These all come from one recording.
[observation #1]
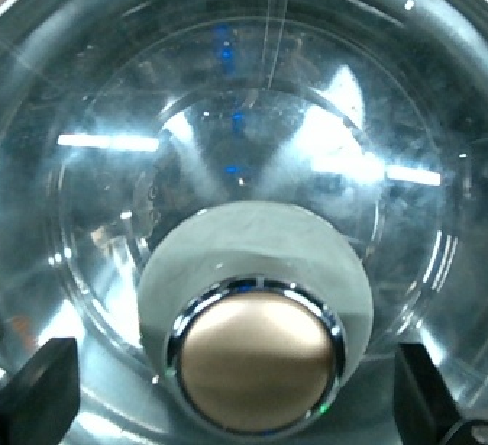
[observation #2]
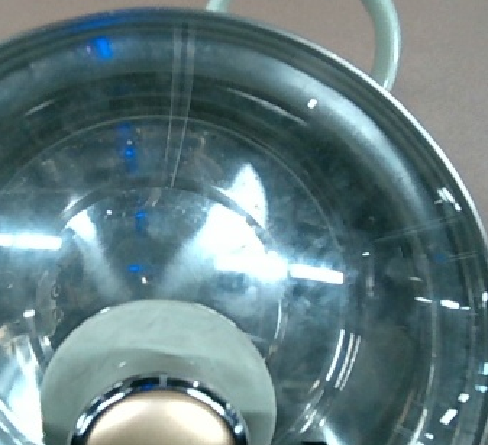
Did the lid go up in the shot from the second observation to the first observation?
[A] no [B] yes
B
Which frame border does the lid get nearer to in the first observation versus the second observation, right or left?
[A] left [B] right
B
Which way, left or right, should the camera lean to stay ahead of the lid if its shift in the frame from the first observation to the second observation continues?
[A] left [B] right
A
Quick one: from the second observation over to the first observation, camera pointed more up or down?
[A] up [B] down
B
